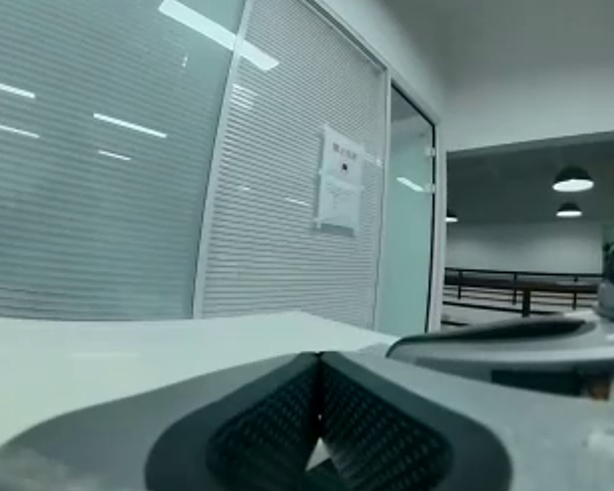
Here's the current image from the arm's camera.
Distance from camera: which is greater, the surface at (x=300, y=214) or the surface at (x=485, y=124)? The surface at (x=485, y=124)
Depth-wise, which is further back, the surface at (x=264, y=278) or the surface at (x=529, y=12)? The surface at (x=529, y=12)
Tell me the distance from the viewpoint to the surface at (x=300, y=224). 1.21 meters
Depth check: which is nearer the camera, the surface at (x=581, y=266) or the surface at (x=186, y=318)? The surface at (x=186, y=318)
